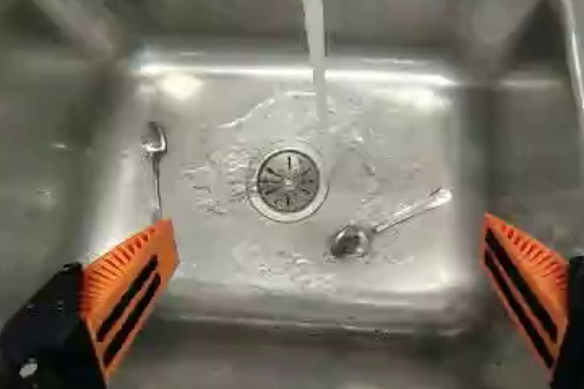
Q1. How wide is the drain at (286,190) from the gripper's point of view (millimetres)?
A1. Best guess: 96 mm.

